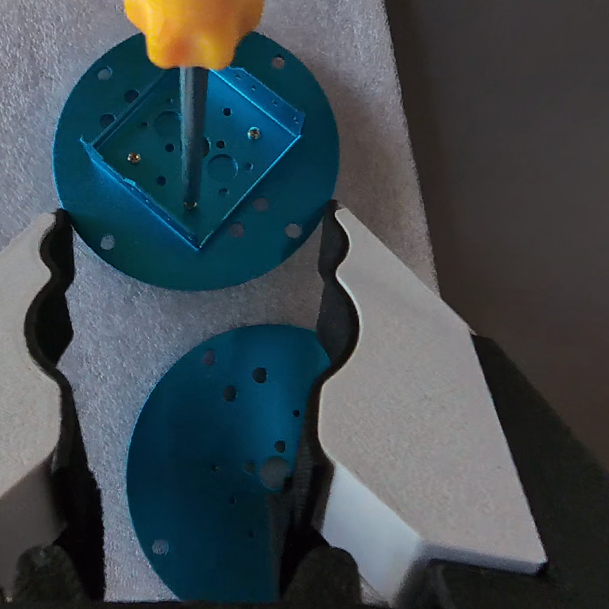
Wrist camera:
camera range gap the spot at pixel (273,26) over the spot at pixel (48,177) (meters) = 0.023
the spot at pixel (164,260) range from camera (meters) = 0.138
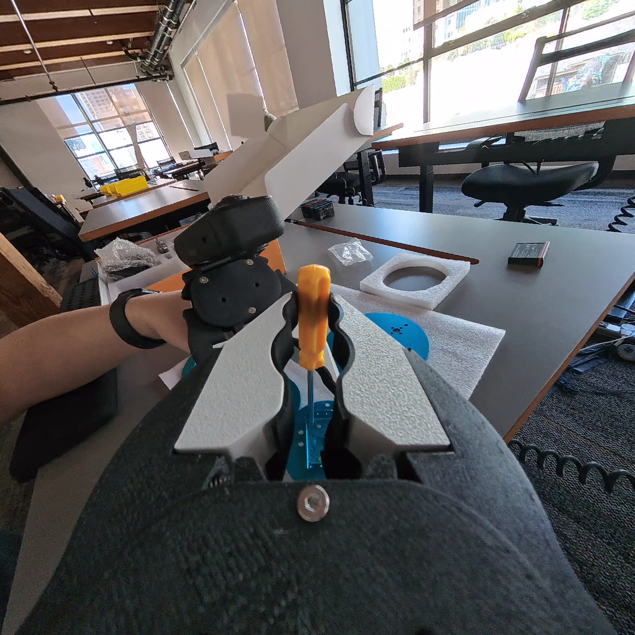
camera range gap the spot at pixel (404,239) over the spot at pixel (160,397) (meters) = 0.208
the spot at pixel (132,624) range from camera (meters) = 0.038
